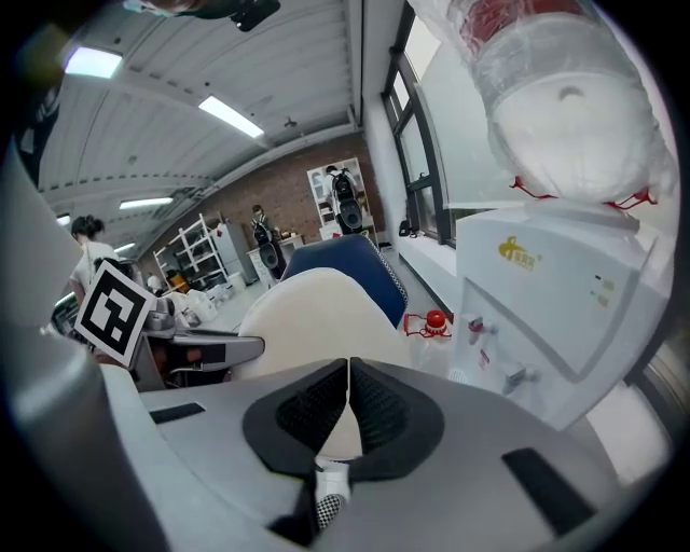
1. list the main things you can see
A water dispenser with a big bottle on top, chairs, a black-and-white square marker, windows, shelves, ceiling lights and a few people.
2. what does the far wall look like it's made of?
Reddish-brown brick
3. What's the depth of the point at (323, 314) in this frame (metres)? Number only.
0.21
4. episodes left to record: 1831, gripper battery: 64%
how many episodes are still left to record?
There are 1831 episodes left to record.
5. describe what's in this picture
A fisheye view from a gripper with black fingertips shows a workshop-like room with a white water dispenser on the right, chair backs ahead, and people in the background.
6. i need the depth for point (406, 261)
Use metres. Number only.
2.22
